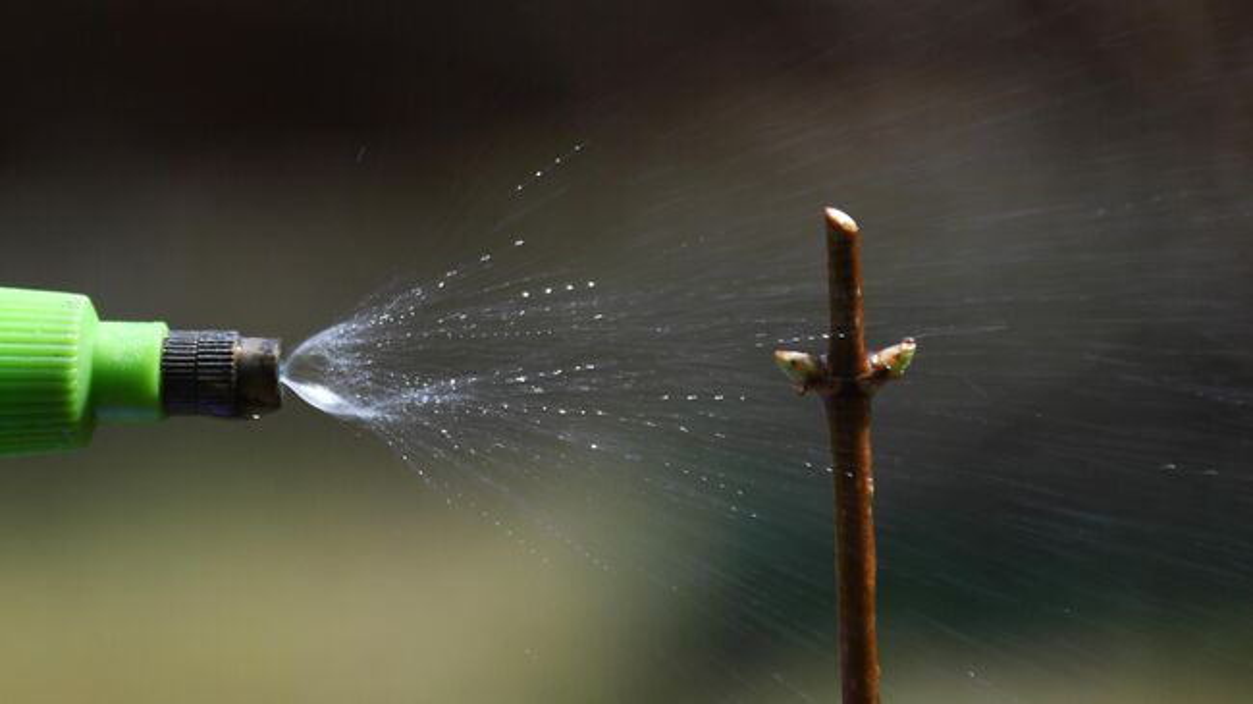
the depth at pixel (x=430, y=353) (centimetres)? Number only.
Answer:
33.7
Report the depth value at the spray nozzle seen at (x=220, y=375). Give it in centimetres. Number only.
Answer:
25.4
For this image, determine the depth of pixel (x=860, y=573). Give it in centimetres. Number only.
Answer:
24.1
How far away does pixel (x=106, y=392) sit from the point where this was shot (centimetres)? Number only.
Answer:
25.5
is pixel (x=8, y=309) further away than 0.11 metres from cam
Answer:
Yep
